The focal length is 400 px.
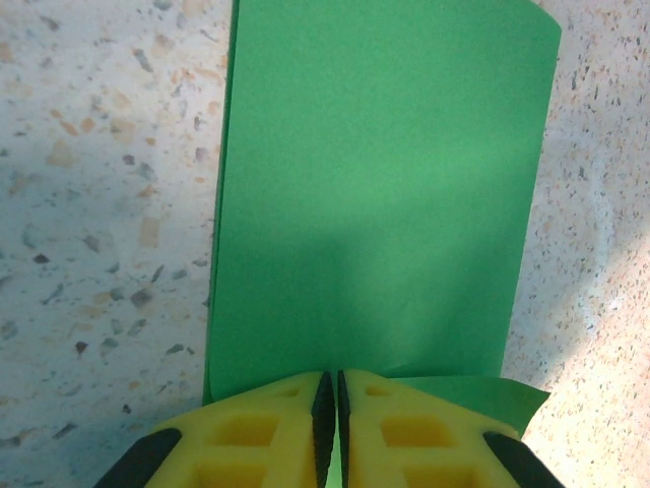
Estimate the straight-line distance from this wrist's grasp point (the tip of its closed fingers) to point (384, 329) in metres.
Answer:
0.020

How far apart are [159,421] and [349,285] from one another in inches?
1.86

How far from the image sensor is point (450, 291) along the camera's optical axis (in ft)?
0.364

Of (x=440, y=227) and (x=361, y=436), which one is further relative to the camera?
(x=440, y=227)

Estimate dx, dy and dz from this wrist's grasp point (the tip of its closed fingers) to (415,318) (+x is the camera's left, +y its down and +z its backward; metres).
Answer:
(-0.023, -0.014, -0.012)

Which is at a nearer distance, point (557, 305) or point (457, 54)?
point (457, 54)

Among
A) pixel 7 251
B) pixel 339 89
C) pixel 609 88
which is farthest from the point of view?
pixel 609 88

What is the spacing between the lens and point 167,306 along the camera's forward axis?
0.071 meters

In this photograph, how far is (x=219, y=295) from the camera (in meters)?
0.076

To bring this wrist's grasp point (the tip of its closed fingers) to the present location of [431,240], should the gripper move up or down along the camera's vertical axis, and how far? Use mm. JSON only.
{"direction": "up", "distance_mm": 35}

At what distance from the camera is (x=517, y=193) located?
121 mm

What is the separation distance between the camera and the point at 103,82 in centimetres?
6.0

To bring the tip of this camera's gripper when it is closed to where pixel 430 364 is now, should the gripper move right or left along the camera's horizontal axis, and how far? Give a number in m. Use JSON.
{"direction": "right", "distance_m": 0.028}

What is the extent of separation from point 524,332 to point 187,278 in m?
0.119

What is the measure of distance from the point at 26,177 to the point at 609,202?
7.43 inches

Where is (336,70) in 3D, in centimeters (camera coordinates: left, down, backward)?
(-0.2, -3.5, -8.1)

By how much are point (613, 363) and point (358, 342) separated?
0.162 meters

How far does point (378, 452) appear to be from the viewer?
0.189ft

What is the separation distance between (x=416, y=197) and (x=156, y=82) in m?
0.063

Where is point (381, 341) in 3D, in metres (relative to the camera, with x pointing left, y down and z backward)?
(-0.014, 0.025, -0.100)

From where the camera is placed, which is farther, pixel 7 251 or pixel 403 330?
pixel 403 330

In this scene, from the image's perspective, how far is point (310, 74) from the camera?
78 millimetres

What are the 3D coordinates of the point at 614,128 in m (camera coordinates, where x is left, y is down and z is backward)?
(-0.112, -0.044, -0.152)

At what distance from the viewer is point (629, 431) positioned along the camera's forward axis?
21.1 cm

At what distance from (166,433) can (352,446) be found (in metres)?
0.030

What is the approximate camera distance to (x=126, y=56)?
62mm

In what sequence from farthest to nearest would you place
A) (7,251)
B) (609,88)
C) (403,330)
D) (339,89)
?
(609,88)
(403,330)
(339,89)
(7,251)
